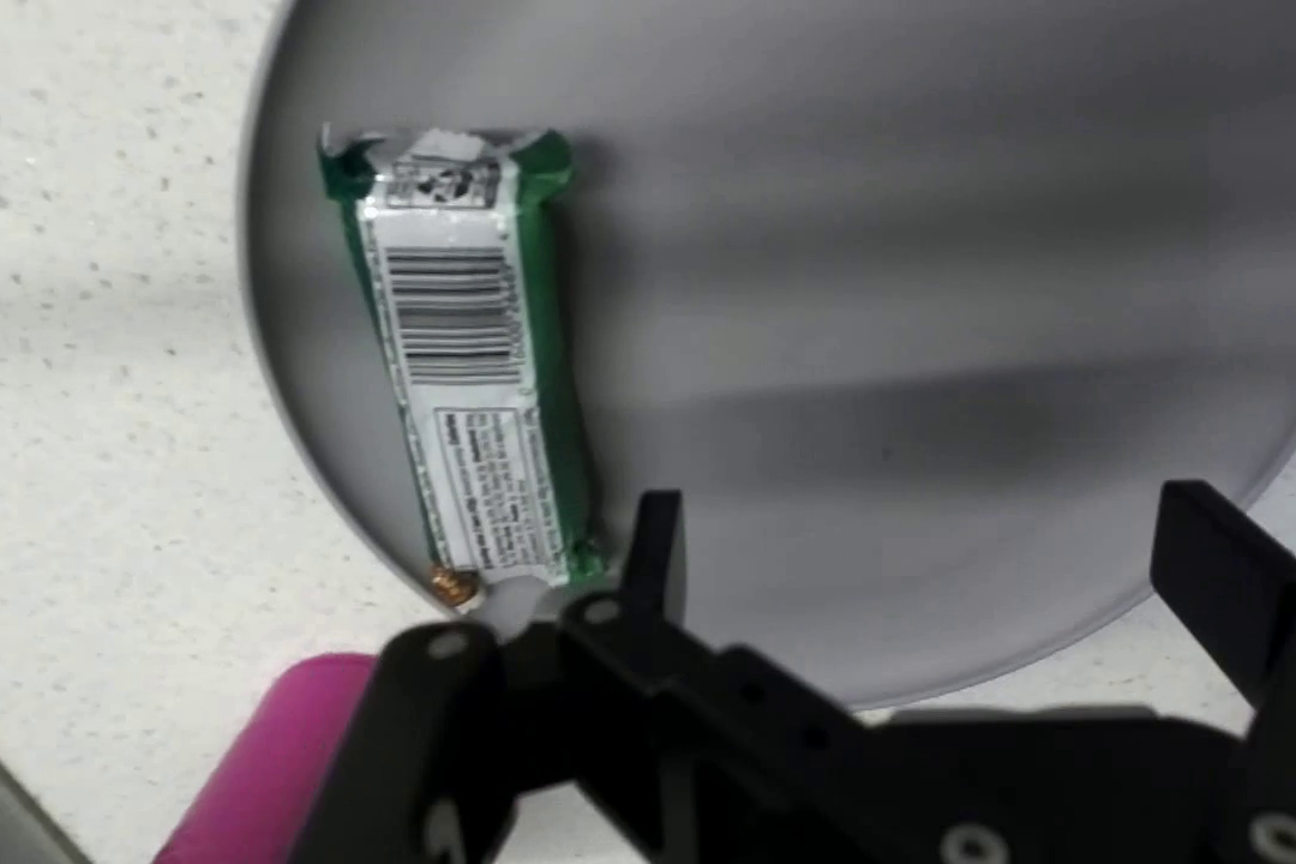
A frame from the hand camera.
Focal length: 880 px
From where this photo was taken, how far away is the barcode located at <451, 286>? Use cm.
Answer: 18.6 centimeters
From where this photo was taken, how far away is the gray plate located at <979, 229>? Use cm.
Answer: 21.2 centimeters
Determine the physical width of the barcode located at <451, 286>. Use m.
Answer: 0.026 meters
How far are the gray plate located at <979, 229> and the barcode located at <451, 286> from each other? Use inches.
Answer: 4.8 inches
